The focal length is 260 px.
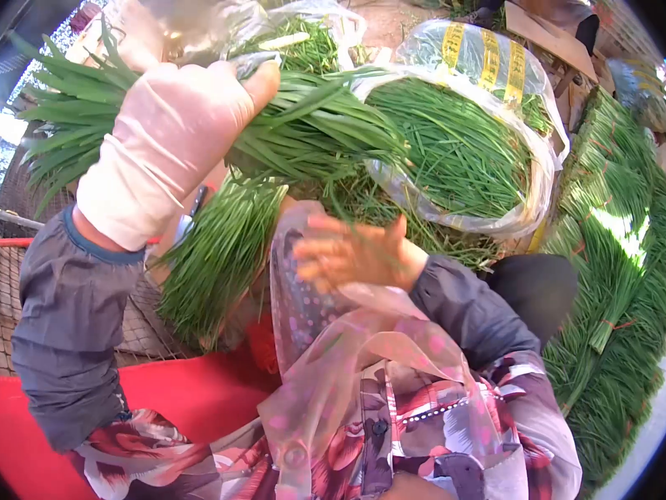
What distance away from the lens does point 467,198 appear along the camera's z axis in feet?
1.857

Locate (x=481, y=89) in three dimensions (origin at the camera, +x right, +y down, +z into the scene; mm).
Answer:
(445, -467, 549)

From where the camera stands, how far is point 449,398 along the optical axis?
7.47 inches

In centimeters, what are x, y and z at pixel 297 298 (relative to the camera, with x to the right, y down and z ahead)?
(-6.2, 8.6, 44.1)

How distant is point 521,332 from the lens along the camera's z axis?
24.2 cm

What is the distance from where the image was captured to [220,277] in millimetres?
565

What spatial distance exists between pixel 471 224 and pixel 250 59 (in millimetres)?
781

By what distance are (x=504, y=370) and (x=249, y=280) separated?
0.534m

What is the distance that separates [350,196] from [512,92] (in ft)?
2.141

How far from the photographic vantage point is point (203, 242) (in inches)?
22.29

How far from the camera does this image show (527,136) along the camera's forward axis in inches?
19.22

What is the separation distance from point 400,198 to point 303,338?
0.388 metres

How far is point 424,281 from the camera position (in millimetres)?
304

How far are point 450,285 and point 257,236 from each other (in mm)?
427

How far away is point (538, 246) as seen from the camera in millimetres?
671

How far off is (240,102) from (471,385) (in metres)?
0.280

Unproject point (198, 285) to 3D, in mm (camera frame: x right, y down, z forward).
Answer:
(-332, 87, 565)

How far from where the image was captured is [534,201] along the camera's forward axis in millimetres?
497
